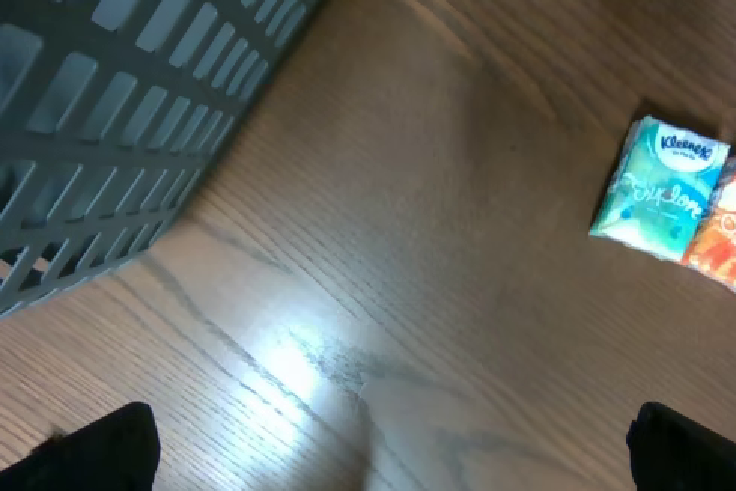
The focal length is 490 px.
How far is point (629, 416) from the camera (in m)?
0.328
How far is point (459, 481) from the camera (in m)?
0.341
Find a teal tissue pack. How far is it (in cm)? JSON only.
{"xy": [653, 208], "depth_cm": 28.4}
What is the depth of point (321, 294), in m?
0.333
